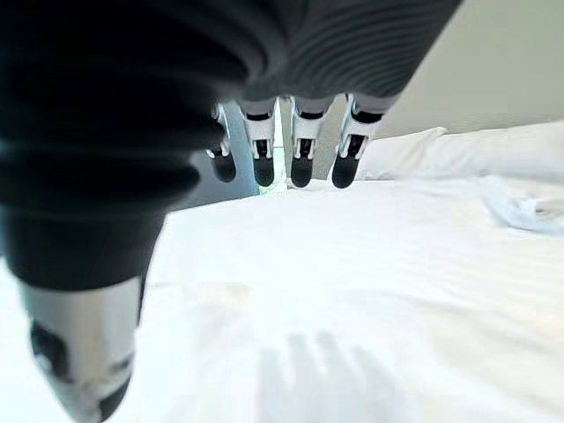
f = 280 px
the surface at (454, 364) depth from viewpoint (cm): 20
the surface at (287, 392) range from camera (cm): 20
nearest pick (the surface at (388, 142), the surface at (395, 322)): surface at (395, 322)
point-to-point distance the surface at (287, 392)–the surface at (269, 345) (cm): 5
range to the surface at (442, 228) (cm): 46
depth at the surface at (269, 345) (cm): 24
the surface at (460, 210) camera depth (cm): 53
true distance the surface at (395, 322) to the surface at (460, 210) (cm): 39
